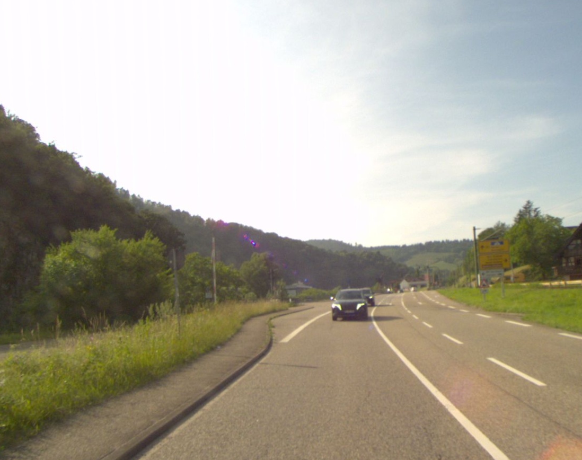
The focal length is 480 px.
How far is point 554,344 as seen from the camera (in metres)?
12.4

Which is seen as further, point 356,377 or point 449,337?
point 449,337

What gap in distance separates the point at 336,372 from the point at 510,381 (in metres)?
3.38

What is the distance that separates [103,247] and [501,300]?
1093 inches

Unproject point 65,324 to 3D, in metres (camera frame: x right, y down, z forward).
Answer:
(-14.15, 6.14, 31.50)

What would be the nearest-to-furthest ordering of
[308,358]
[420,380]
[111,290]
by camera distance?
1. [420,380]
2. [308,358]
3. [111,290]

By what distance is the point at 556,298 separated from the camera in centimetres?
2698

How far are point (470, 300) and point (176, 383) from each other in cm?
3592

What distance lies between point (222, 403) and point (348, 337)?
9829mm

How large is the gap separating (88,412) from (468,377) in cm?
637

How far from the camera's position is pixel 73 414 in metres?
6.16

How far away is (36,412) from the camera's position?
235 inches

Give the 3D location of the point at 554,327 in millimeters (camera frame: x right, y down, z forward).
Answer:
(9561, 3480, 16359)

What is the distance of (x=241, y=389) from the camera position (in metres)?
8.31

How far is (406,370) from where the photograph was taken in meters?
9.52

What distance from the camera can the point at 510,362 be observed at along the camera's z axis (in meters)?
9.77

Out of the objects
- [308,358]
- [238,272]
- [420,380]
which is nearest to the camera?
[420,380]

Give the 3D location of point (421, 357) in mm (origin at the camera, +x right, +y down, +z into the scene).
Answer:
(3219, 3087, 11170)

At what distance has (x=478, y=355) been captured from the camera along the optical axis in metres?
11.0

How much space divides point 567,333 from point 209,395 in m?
12.7

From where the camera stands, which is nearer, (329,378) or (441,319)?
(329,378)

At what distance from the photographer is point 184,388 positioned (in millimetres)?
8216

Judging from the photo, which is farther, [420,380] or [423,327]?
[423,327]
